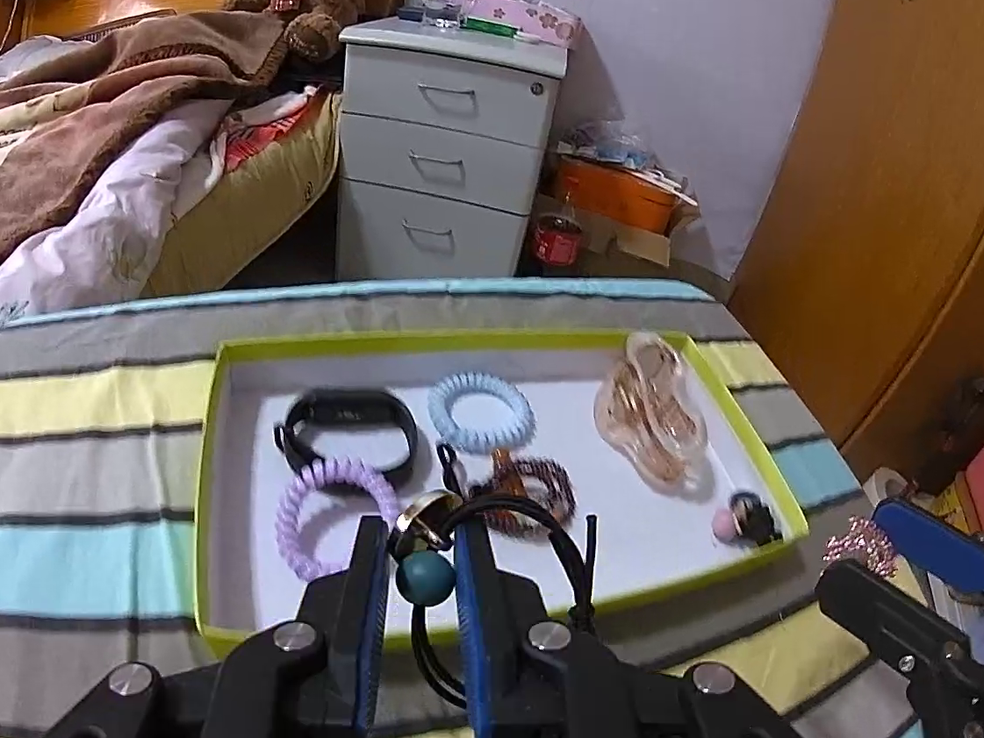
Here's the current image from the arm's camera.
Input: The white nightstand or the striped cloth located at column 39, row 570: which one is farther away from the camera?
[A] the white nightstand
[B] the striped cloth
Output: [A]
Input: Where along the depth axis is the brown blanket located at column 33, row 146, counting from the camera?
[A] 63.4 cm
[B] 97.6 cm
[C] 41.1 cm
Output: [A]
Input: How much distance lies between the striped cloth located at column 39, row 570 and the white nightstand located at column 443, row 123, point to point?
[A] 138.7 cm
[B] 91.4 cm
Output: [B]
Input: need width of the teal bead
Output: 1.3 cm
